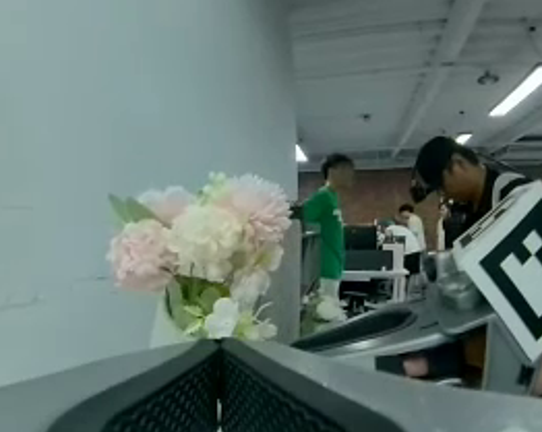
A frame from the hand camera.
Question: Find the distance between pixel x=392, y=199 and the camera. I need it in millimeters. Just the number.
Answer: 4802

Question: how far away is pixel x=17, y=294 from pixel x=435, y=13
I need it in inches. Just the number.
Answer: 112.8

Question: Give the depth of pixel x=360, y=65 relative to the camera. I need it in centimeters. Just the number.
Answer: 282.4

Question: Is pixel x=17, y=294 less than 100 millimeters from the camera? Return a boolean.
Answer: False

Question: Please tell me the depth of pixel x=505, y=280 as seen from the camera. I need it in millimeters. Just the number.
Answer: 137

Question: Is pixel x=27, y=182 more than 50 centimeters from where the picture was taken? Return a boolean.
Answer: False

